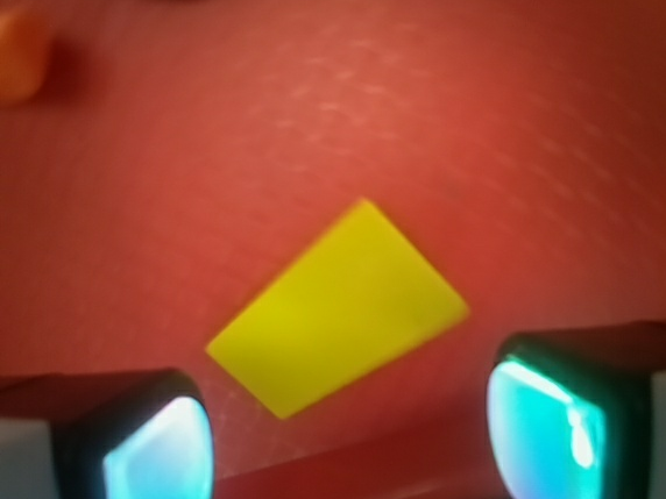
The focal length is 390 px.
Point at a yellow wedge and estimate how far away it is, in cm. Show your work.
Location: (341, 311)
Edge pixels: (260, 402), (418, 252)
Size in pixels = sqrt((418 - 260)^2 + (402 - 252)^2) = 218 px
True size: about 6.2 cm
Depth = focal length * true size / size in pixels = 390 * 6.2 / 218 = 11.1 cm
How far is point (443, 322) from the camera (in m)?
0.106
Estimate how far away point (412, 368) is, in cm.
10.8
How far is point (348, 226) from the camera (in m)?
0.103
